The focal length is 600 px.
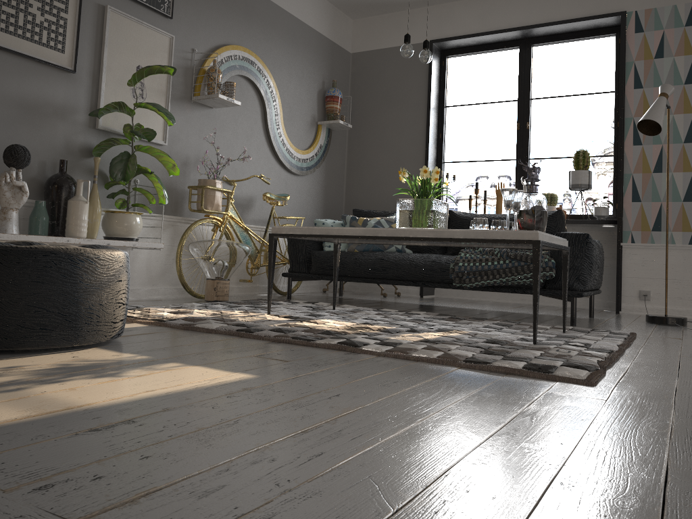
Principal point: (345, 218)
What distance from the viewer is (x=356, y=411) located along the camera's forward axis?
136cm

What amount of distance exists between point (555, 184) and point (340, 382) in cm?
3599

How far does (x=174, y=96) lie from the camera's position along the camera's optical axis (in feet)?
14.3

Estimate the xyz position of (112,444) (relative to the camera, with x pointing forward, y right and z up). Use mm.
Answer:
(1055, -412, -398)

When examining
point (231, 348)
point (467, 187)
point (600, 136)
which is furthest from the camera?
point (467, 187)

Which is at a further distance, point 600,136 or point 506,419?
point 600,136

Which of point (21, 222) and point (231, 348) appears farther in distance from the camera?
point (21, 222)

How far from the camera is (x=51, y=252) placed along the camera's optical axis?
1.90 m

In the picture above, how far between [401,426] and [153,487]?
1.83 ft

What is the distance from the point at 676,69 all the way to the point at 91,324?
16.3 ft

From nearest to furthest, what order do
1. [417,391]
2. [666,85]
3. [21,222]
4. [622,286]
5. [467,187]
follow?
[417,391] → [21,222] → [666,85] → [622,286] → [467,187]

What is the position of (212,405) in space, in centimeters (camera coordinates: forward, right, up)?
(135, -30, -42)

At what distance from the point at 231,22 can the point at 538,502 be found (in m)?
4.66

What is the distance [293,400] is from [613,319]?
3.63m

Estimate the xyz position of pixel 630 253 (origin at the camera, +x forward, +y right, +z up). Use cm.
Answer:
(506, 241, -30)

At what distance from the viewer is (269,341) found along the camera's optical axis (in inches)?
94.7

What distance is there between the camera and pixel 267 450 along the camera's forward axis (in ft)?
3.48

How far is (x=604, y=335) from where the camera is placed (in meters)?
3.09

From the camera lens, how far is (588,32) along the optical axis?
5.58 m

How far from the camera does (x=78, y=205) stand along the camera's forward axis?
3.36m

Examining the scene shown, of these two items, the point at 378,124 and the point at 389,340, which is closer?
the point at 389,340

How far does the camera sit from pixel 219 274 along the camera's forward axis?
410 cm

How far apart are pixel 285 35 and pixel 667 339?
4034 mm
